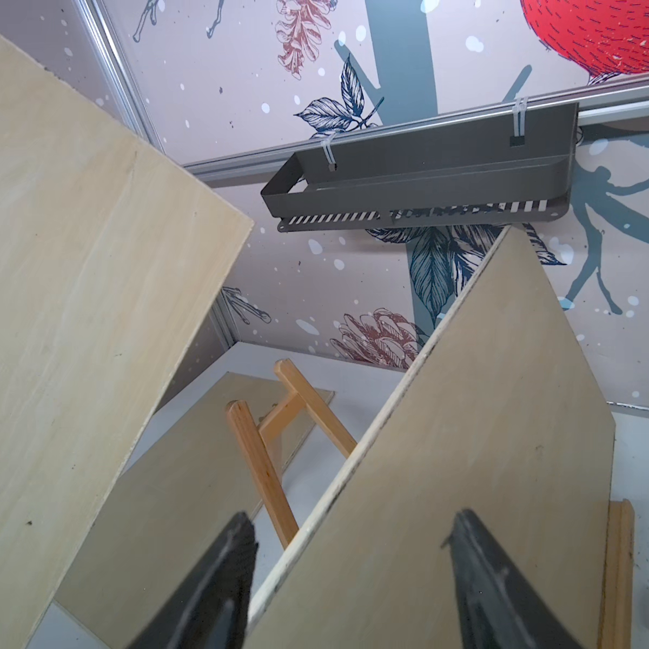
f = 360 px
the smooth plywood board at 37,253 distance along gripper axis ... 16.3 centimeters.
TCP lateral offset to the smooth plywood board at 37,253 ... 20.5 centimeters to the left.
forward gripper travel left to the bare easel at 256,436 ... 16.5 centimeters.
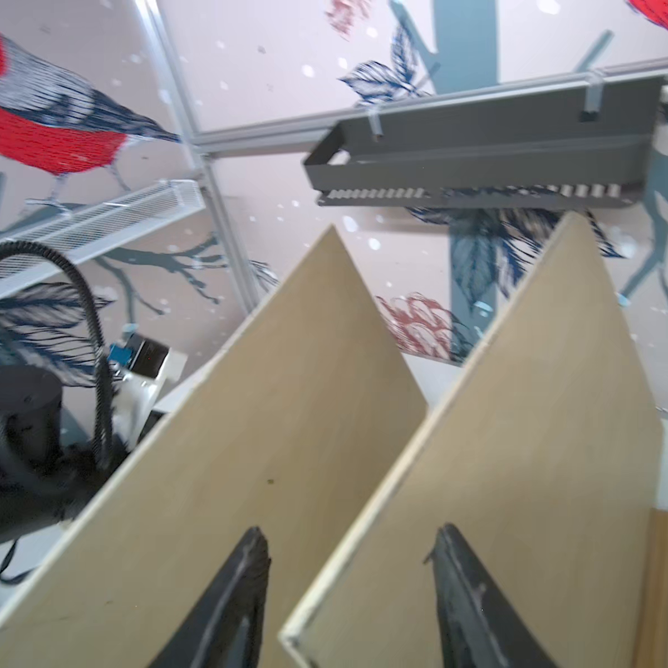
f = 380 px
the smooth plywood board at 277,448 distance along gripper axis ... 16.1 centimeters.
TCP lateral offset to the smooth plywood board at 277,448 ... 5.9 centimeters to the left.
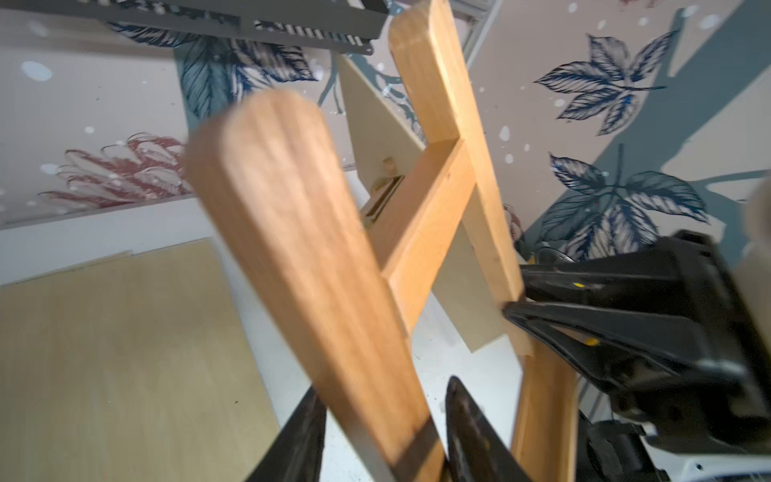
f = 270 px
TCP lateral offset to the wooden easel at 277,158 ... 1.6 centimeters to the left.
